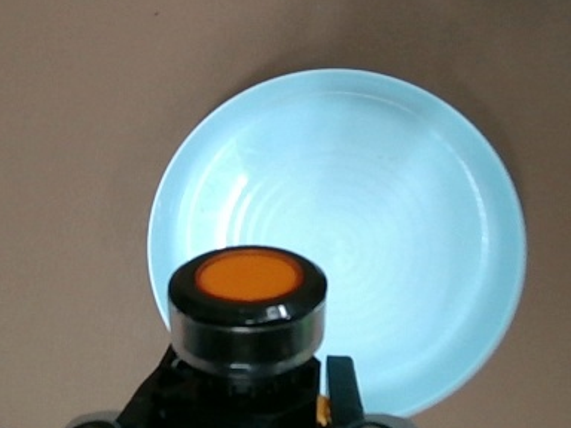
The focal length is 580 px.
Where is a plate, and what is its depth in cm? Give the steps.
Location: (347, 168)
Edges: (177, 151), (516, 305)
Apparent span = √((516 - 177)² + (305 - 151)²) = 372 px
Actual span ≈ 18.1 cm
Depth = focal length · actual span / apparent span = 580 · 18.1 / 372 = 28.2 cm
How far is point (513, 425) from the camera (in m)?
0.315
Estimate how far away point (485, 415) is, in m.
0.315
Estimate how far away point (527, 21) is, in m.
0.272
